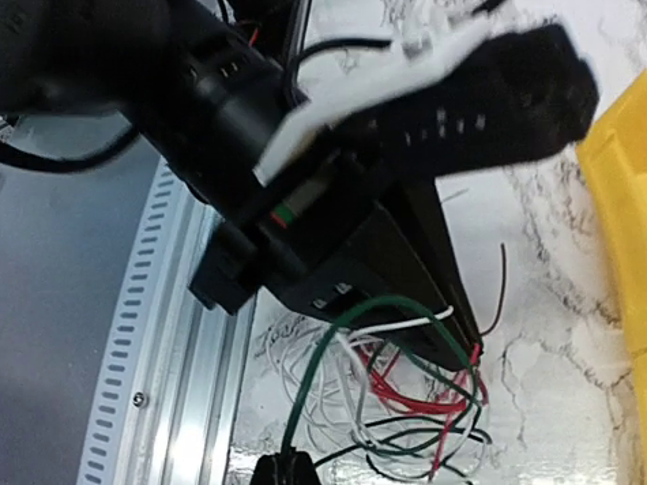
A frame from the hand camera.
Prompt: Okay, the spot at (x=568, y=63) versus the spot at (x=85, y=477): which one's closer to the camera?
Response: The spot at (x=568, y=63)

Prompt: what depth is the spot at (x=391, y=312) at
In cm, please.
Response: About 17.1 centimeters

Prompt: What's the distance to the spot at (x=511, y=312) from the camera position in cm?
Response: About 23.8 centimeters

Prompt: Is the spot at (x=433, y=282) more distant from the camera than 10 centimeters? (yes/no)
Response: Yes

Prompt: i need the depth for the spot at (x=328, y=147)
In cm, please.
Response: About 14.2 centimeters

